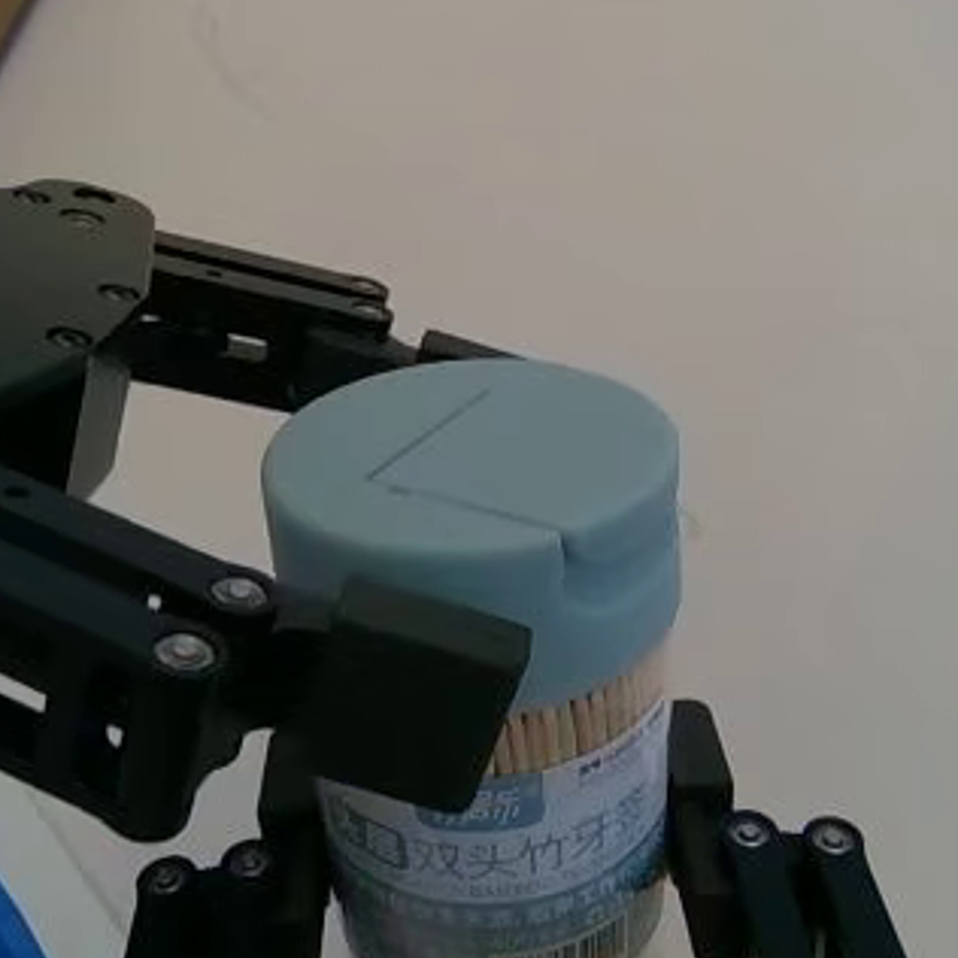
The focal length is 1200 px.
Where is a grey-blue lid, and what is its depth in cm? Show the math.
Location: (507, 489)
Opposite edges: (271, 533), (677, 533)
Size in the image = 677 − 271 = 406 px
Actual size ≈ 4.0 cm
Depth = focal length × actual size ÷ size in the image = 1200 × 4.0 ÷ 406 = 11.8 cm
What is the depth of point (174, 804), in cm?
10.8
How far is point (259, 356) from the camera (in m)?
0.17
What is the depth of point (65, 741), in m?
0.11
